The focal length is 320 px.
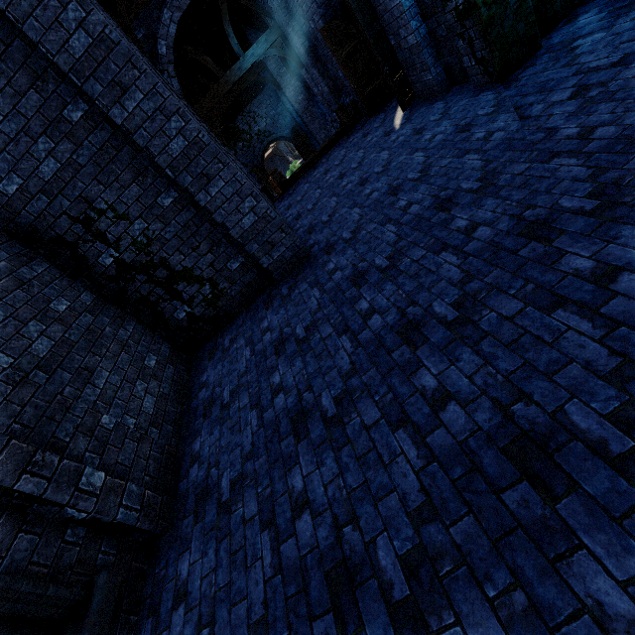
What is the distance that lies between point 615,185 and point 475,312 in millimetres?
1604

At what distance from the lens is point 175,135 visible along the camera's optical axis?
4.73 metres

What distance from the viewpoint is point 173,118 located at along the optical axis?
15.2ft

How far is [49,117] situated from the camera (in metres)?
4.52

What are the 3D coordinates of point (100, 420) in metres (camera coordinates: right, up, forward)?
(-2.74, -1.30, 4.01)

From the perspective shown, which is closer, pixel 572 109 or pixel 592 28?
pixel 572 109

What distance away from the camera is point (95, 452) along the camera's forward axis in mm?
3680

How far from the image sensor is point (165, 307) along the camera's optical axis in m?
6.19

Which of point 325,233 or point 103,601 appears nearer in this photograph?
point 103,601

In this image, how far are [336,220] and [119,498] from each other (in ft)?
18.1

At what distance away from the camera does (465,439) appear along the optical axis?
222 centimetres

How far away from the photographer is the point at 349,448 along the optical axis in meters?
2.79

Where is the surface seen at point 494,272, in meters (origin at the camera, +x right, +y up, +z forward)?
(1.67, 0.43, 3.00)

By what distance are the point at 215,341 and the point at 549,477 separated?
18.9 ft

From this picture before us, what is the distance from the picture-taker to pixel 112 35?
13.4 ft

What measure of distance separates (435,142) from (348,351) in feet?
14.8

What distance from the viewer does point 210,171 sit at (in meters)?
5.05

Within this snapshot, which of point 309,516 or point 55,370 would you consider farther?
point 55,370

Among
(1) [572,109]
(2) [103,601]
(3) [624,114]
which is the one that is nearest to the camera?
(2) [103,601]

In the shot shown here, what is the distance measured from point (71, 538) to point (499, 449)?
13.1ft

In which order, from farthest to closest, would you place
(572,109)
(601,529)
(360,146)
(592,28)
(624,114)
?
(360,146) → (592,28) → (572,109) → (624,114) → (601,529)

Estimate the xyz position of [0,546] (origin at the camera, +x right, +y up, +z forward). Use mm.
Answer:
(-2699, -1947, 2703)

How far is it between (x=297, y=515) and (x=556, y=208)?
12.0 feet
